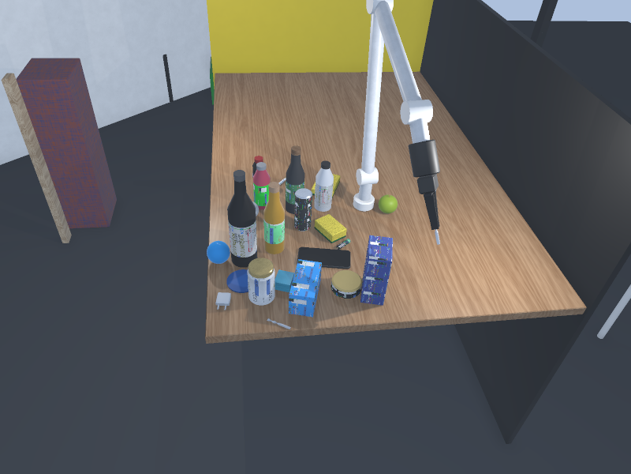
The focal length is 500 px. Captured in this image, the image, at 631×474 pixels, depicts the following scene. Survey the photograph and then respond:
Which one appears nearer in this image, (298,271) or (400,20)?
(298,271)

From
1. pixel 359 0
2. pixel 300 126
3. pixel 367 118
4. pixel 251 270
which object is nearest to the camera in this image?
pixel 251 270

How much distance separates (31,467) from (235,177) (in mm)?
1321

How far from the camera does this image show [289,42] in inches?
94.69

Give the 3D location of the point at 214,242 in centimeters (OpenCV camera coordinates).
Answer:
(-28.7, 1.7, 142.4)

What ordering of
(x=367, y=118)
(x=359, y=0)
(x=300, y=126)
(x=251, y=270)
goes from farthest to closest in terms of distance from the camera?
(x=359, y=0)
(x=300, y=126)
(x=367, y=118)
(x=251, y=270)

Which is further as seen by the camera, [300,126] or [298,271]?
[300,126]

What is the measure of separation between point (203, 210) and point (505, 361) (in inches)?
70.52

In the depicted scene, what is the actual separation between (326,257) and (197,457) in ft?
3.002

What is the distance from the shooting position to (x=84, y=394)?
1959 millimetres

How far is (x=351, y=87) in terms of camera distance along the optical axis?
2409mm

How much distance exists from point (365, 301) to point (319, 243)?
0.882ft

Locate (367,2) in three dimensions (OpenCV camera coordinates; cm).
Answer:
(14.0, -63.4, 135.5)

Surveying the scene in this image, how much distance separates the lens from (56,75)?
219.6 cm

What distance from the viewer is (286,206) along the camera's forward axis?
5.395 ft

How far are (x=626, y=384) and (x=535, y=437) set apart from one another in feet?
1.763

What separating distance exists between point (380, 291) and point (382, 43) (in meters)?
0.684

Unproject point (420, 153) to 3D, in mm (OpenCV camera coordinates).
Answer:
(242, -193, 1156)

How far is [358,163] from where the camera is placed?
1901mm

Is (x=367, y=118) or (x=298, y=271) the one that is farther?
(x=367, y=118)

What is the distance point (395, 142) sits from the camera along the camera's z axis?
203.2 centimetres

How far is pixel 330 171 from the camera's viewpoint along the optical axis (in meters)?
1.587

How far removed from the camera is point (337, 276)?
138.9 cm
